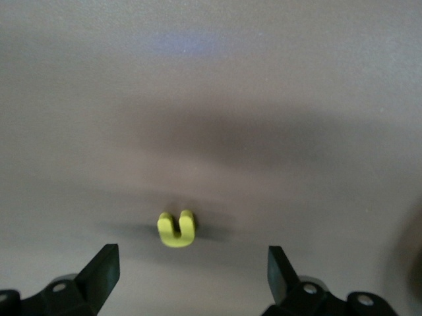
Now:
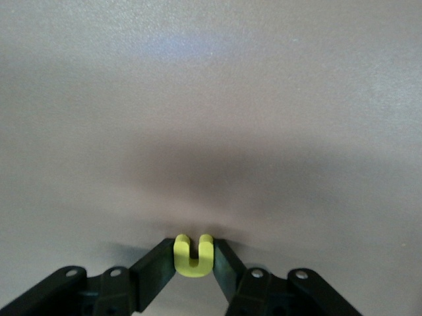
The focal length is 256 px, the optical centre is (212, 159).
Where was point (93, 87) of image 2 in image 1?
[73, 88]
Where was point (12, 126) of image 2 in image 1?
[6, 127]
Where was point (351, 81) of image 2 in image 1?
[307, 68]
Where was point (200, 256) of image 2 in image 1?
[182, 229]
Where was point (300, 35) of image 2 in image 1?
[257, 28]
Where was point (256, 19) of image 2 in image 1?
[215, 16]
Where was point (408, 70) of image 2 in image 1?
[359, 55]
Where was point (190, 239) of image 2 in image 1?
[172, 215]
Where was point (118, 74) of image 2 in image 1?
[94, 74]
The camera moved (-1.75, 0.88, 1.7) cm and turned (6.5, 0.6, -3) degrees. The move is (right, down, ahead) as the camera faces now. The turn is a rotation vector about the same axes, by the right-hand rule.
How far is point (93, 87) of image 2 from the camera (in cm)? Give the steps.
Match in image 1: (73, 88)
Lens distortion: small
With the camera's turn undone = (73, 88) rotated by (-6.5, -0.6, 3) degrees = (76, 111)
Disparity in y = 111 - 87 = 24 px
Pixels from centre = 111 - 159 = -48 px
Depth = (focal length * move down - pixels from centre * move ahead) / disparity = (256 * 0.88 - (-48) * 1.7) / 24 = (225.28 - (-81.6)) / 24 = 306.88 / 24 = 12.8 cm
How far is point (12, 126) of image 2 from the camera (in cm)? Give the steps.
Match in image 1: (6, 127)
Lens distortion: small
With the camera's turn undone = (6, 127) rotated by (-6.5, -0.6, 3) degrees = (5, 145)
Disparity in y = 145 - 126 = 19 px
Pixels from centre = 145 - 159 = -14 px
Depth = (focal length * move down - pixels from centre * move ahead) / disparity = (256 * 0.88 - (-14) * 1.7) / 19 = (225.28 - (-23.8)) / 19 = 249.08 / 19 = 13.1 cm
